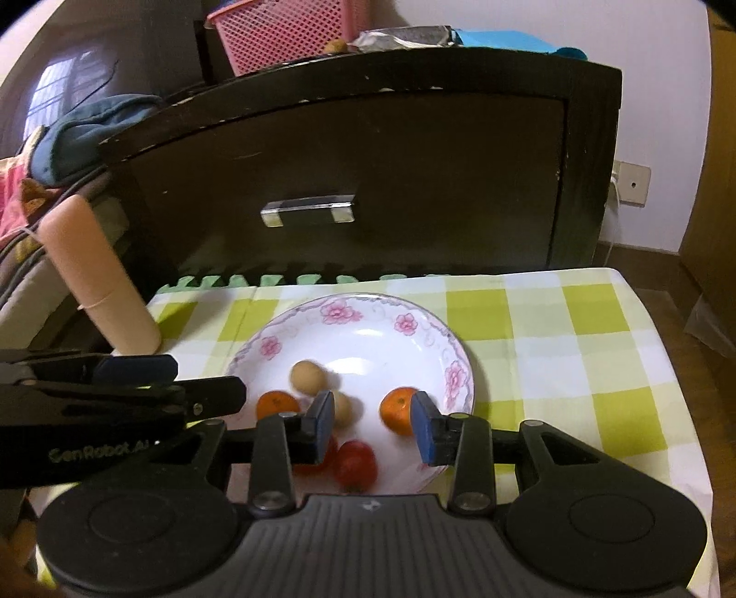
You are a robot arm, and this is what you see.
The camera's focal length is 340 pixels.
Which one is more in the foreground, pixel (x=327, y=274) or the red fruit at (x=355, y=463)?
The red fruit at (x=355, y=463), I think.

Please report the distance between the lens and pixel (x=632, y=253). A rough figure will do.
Estimated at 62 cm.

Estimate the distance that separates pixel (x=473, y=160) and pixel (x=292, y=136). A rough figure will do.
The distance is about 15 cm.

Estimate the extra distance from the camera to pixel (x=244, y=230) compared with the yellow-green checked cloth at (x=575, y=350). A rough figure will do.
I'd say 10 cm.

